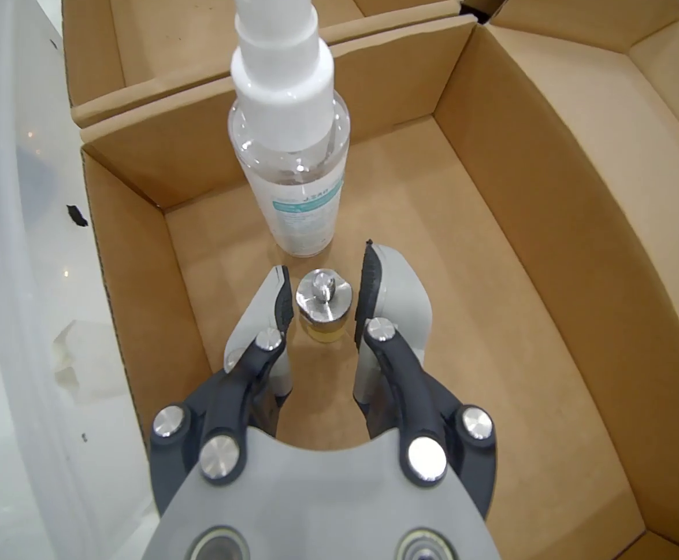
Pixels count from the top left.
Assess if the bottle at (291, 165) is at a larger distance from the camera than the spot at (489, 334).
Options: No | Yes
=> No
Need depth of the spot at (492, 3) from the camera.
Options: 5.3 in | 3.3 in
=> 5.3 in
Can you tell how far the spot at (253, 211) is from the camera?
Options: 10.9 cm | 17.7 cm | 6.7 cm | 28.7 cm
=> 17.7 cm
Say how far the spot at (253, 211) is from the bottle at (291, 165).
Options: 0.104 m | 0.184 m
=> 0.104 m
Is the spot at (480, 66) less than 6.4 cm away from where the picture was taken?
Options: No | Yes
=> No
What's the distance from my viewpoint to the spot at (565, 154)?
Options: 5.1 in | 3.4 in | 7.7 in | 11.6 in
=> 5.1 in
